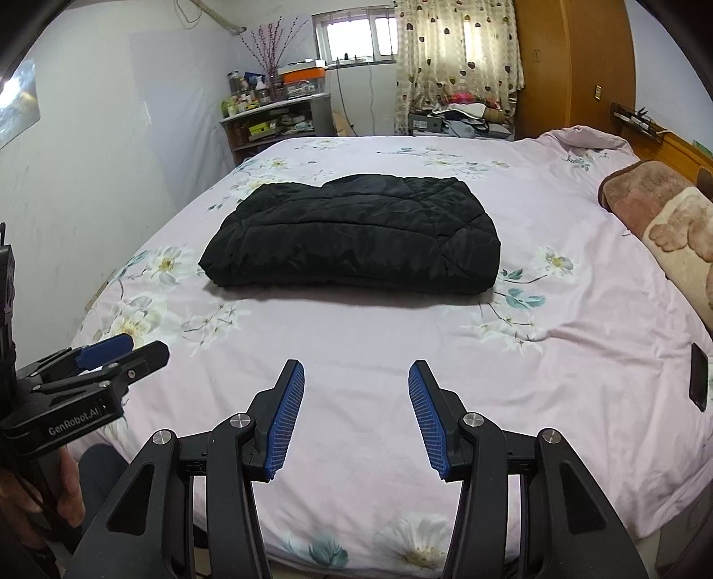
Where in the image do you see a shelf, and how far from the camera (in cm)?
x=276, y=120, 161.6 centimetres
